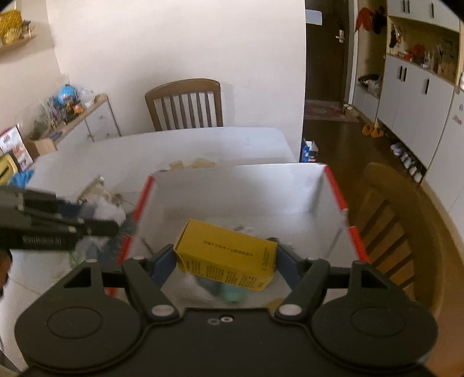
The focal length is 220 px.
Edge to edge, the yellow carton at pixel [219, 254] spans 3.5 cm.
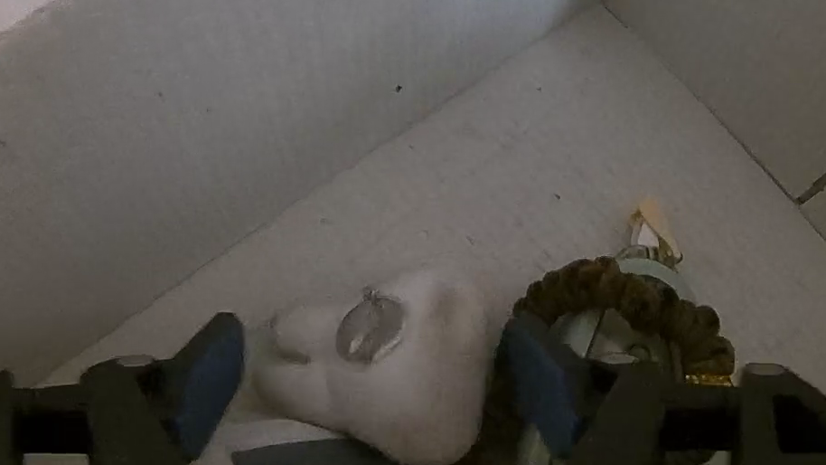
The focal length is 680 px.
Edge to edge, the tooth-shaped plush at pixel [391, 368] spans 3.7 cm.
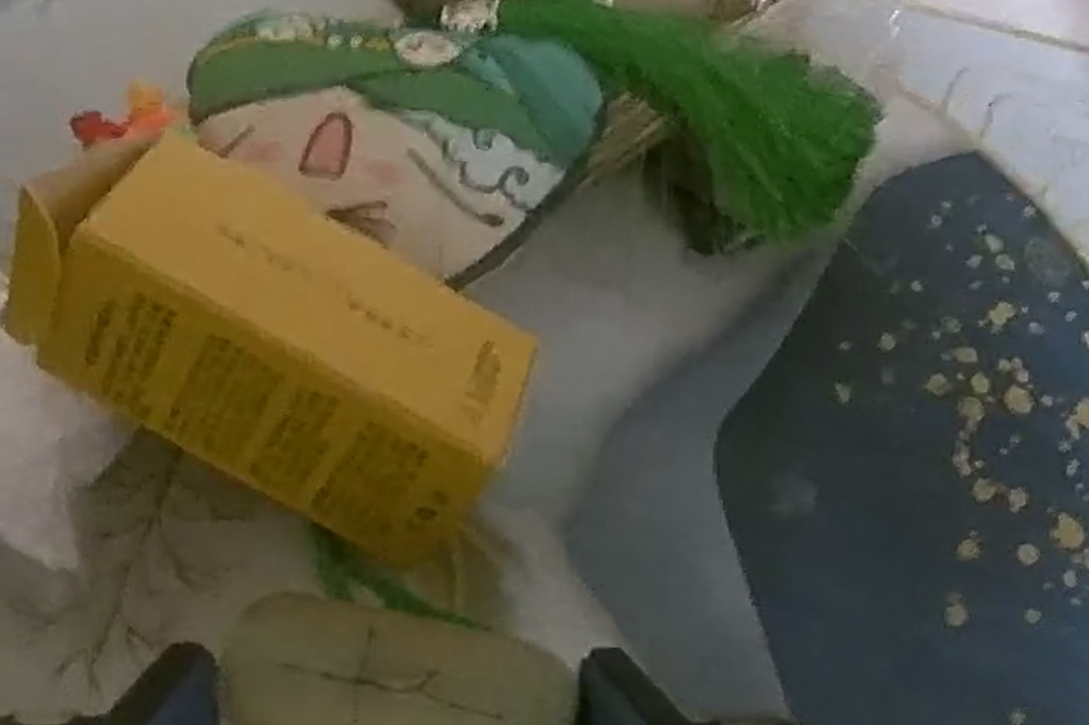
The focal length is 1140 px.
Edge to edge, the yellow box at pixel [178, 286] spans 4.2 cm.
